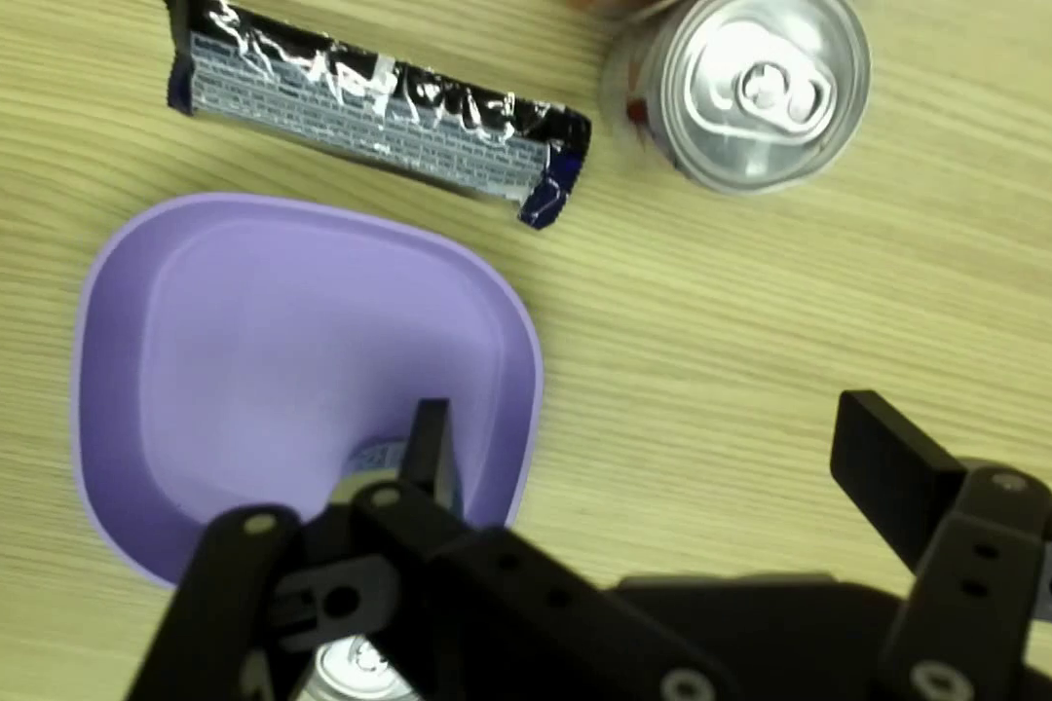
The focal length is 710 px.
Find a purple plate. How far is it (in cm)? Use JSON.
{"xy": [299, 291], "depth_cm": 29.9}
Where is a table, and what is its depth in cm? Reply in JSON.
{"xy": [707, 320], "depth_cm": 31.1}
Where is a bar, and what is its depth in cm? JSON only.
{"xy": [376, 113], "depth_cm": 26.0}
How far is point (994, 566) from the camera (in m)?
0.085
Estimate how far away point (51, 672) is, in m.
0.364
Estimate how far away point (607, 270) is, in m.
0.303
